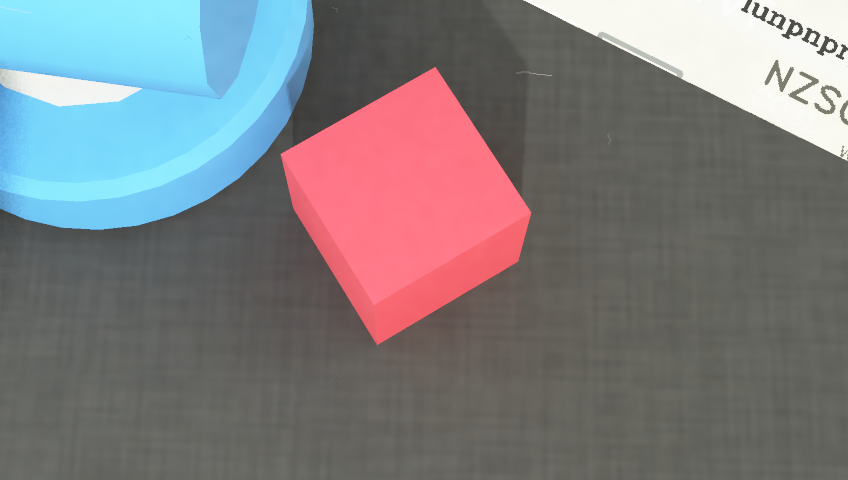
Find the distance between the surface at (784, 114) and the camera. Measure in m.
Around 0.46 m.
Along the viewing direction, how far away is the block at (406, 204) in m?
Its depth is about 0.40 m.
Tell me the distance from the viewpoint to the surface at (843, 45). Measure in m.
About 0.47 m.
